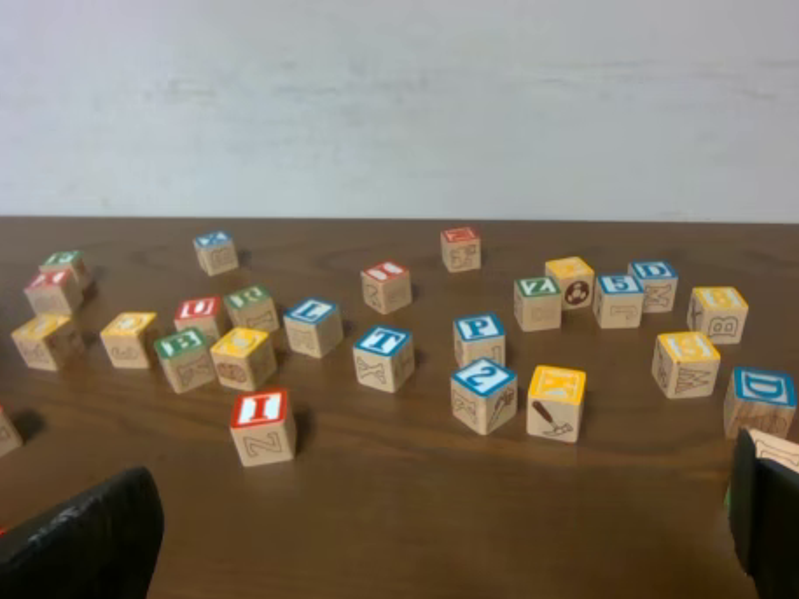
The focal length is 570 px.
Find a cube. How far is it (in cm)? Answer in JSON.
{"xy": [485, 383], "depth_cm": 33.4}
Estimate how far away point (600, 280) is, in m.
0.432
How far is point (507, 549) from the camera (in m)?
0.274
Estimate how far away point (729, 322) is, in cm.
40.3
